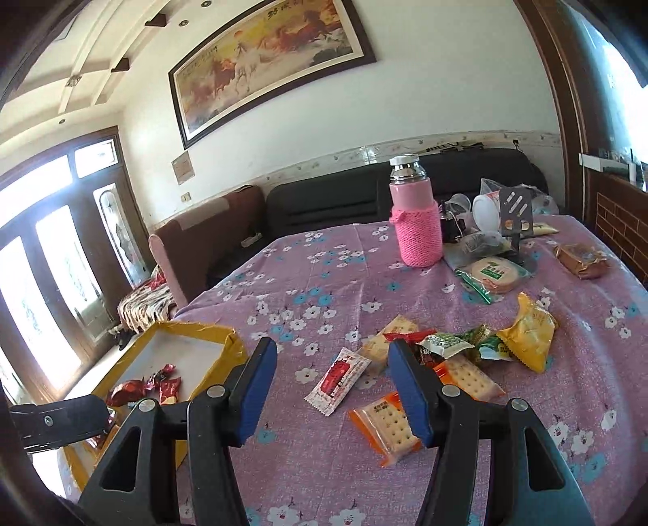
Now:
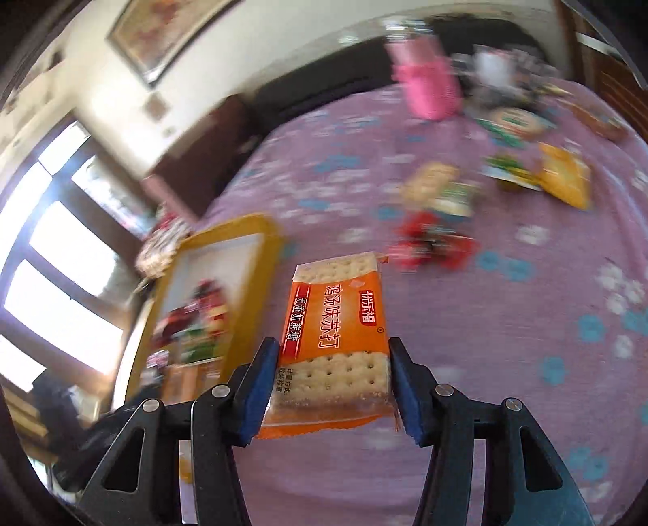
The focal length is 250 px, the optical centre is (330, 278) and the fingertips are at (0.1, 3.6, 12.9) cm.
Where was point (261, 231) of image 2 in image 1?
[227, 345]
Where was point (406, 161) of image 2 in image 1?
[373, 311]
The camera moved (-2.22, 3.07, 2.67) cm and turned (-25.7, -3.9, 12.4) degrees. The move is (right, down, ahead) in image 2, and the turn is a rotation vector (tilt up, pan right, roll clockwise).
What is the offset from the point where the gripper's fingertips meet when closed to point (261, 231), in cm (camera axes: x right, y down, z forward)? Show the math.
In image 1: (227, 345)
Lens distortion: too large to triangulate
Depth ≈ 32.3 cm
Right of the camera ≈ -9.4 cm
Down from the camera ≈ -6.3 cm
From the fingertips = (right, down, depth) - fingertips = (-9.4, -6.3, 32.3) - (0.1, 3.6, 12.9) = (-9.5, -9.9, 19.4) cm
Between the fingers? no
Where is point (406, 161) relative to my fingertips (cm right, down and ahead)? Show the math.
In image 1: (373, 311)
Lens distortion: too large to triangulate
Depth ≈ 28.3 cm
Right of the camera ≈ 9.6 cm
Down from the camera ≈ -14.9 cm
From the fingertips = (right, down, depth) - fingertips = (9.6, -14.9, 28.3) - (0.1, 3.6, 12.9) = (9.5, -18.5, 15.4) cm
Between the fingers? no
